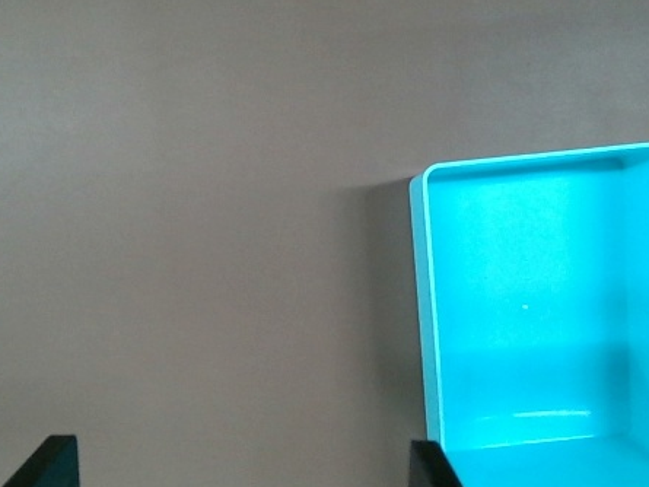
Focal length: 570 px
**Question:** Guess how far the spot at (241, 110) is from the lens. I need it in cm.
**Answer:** 56.6 centimeters.

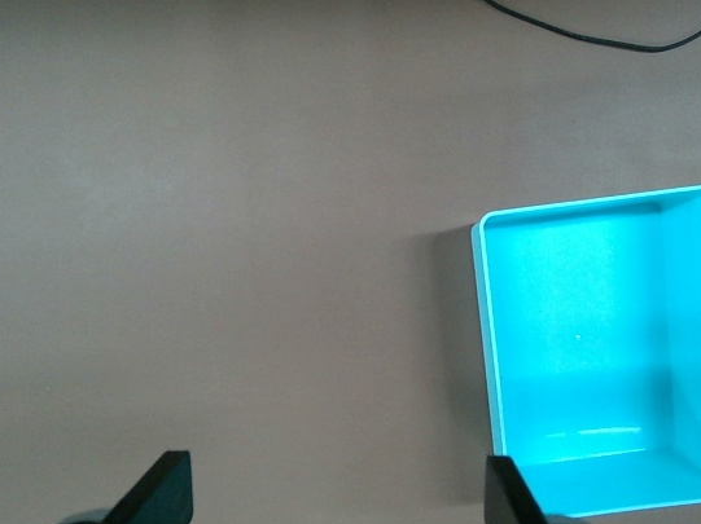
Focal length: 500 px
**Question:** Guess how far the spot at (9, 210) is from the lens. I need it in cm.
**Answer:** 60.3 centimeters.

